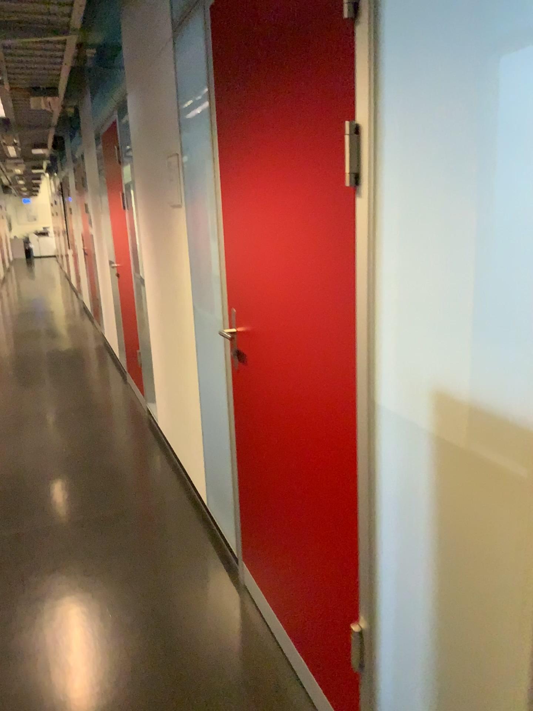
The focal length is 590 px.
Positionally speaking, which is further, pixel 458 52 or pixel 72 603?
pixel 72 603

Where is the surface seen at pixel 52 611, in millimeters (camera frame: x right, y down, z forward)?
(-810, 1003, 2250)

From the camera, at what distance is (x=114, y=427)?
13.6ft

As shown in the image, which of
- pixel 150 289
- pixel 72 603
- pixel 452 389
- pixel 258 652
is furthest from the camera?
pixel 150 289

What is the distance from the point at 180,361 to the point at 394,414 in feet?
7.02

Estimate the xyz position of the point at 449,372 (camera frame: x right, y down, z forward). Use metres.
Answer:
(0.31, 0.04, 0.98)

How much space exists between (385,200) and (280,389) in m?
0.75

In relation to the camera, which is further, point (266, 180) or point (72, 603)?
point (72, 603)

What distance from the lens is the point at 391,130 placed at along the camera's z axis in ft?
3.48

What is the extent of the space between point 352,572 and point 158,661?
962 mm

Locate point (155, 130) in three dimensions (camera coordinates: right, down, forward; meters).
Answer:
(-0.57, -1.12, 3.05)

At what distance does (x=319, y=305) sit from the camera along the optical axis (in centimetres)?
141

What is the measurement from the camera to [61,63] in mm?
3400

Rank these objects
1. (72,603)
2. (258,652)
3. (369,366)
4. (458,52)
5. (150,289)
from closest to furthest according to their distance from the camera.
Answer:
(458,52) → (369,366) → (258,652) → (72,603) → (150,289)

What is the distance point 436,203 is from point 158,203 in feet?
7.93

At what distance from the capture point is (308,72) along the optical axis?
1.31 m

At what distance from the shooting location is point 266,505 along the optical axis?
1973 mm

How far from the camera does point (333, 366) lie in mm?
1375

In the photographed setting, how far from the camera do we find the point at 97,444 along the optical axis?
386 centimetres

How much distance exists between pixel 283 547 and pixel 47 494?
5.98 ft

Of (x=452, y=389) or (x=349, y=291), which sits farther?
(x=349, y=291)

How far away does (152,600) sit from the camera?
2293 mm

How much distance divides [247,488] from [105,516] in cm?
108
